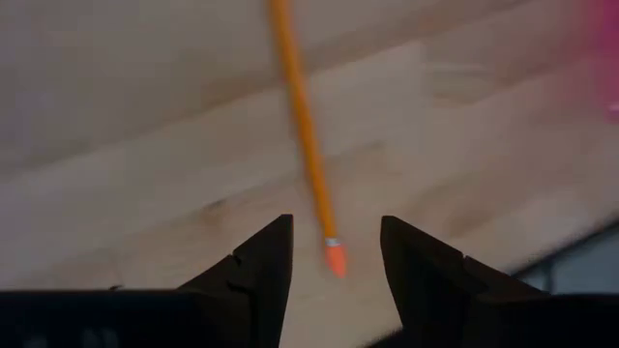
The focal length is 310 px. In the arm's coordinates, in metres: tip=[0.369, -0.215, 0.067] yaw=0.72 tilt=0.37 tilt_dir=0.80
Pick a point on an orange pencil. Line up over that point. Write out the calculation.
Orange pencil: pixel (302, 126)
Spot straight below the gripper: (283, 173)
Offset right in the image ≈ 0.010 m
Offset up in the image ≈ 0.025 m
Image right, in the arm's axes = (cos(yaw), sin(yaw)) = (cos(0.72), sin(0.72)) = (0.752, 0.659)
Image up, in the arm's axes = (-sin(yaw), cos(yaw)) = (-0.659, 0.752)
Move = offset right * image right + offset up * image up = 0.010 * (0.752, 0.659) + 0.025 * (-0.659, 0.752) = (-0.009, 0.025) m
Goal = tip + move = (0.369, -0.215) + (-0.009, 0.025) = (0.360, -0.190) m
Length of the move = sqrt((-0.009)^2 + 0.025^2) = 0.027 m
Lined up to begin with (within 0.02 m)? 0.027 >= 0.02, so no
